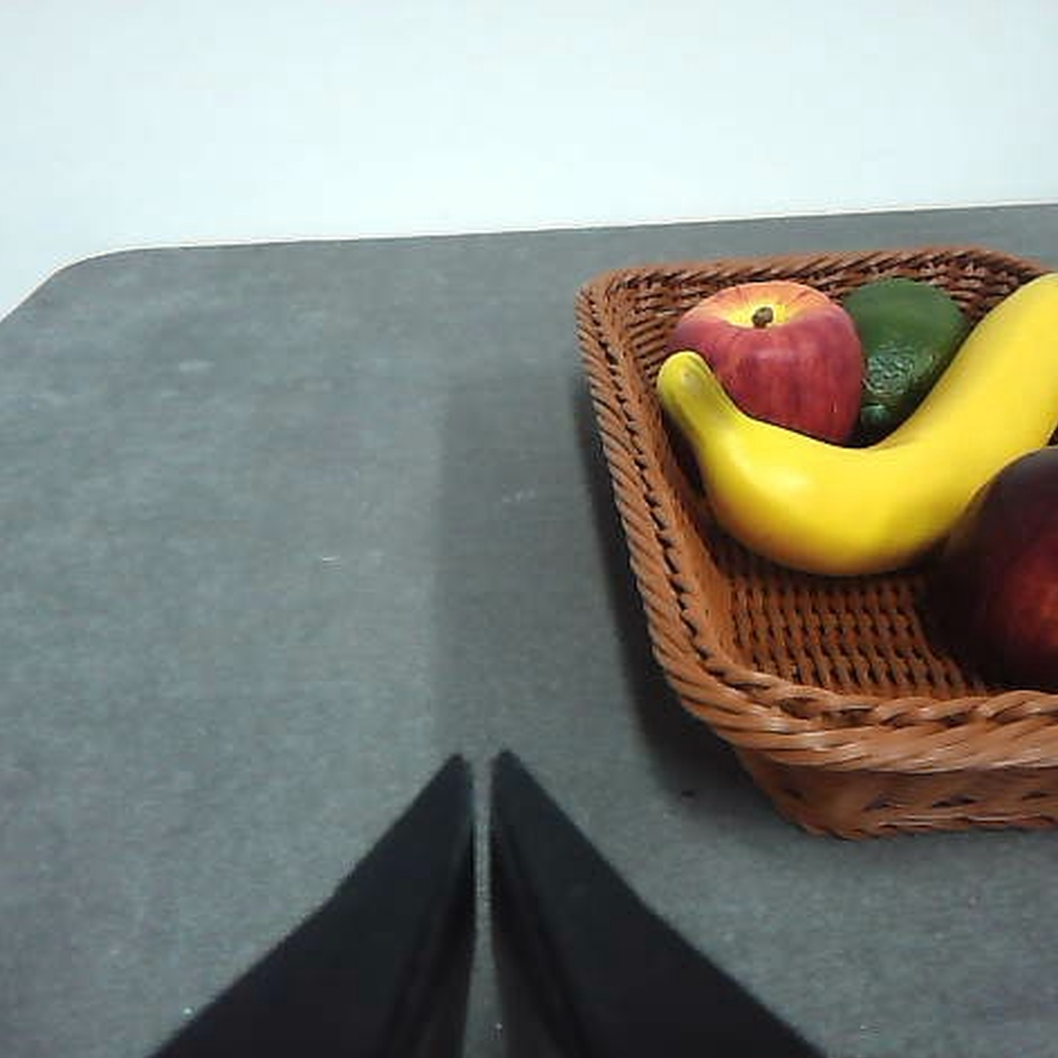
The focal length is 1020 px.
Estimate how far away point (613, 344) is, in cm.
36.5
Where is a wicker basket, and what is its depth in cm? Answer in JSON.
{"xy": [852, 718], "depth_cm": 20.6}
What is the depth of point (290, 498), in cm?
40.8
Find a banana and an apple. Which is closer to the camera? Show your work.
Banana: at (828, 509), depth ≈ 29.8 cm
Apple: at (783, 348), depth ≈ 33.5 cm
Compare the depths: 29.8 < 33.5
Closer: banana
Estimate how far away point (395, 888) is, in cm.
9.0
